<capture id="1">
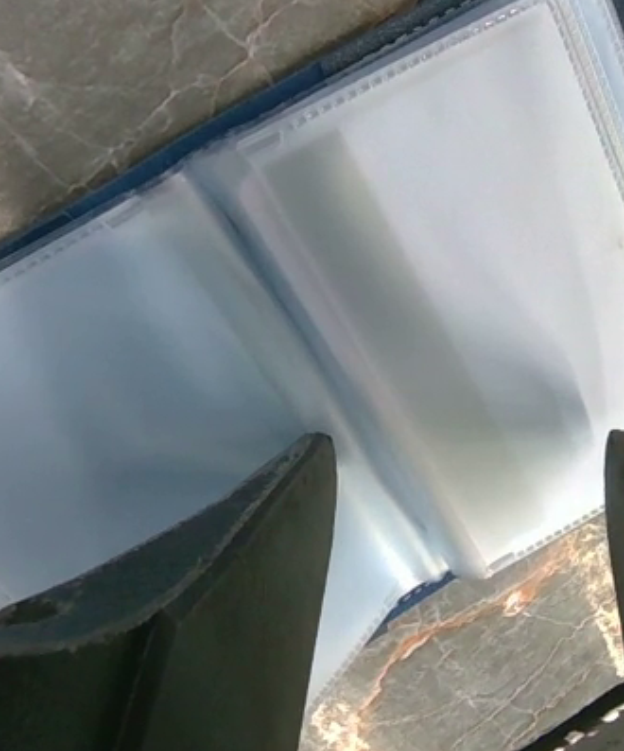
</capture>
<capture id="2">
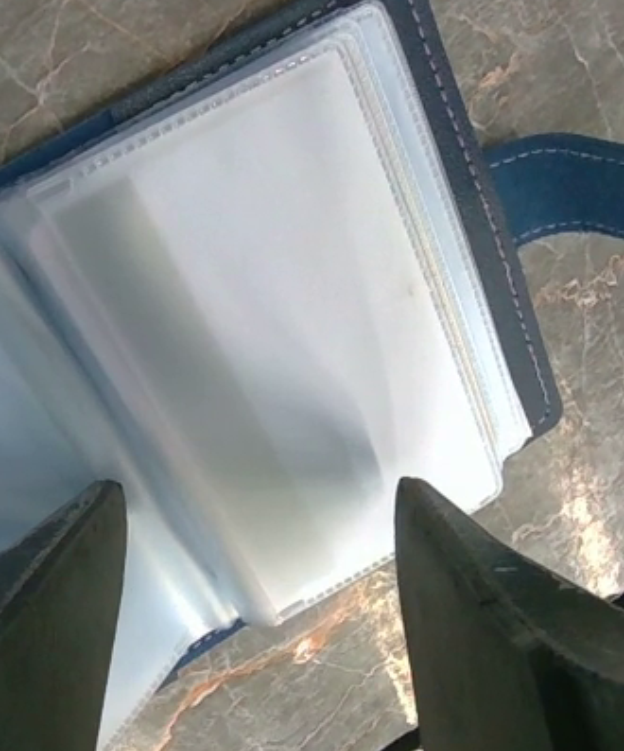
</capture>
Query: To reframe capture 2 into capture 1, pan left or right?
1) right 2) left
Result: 2)
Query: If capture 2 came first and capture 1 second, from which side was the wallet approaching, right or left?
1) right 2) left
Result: 2)
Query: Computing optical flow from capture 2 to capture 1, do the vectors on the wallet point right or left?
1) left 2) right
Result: 2)
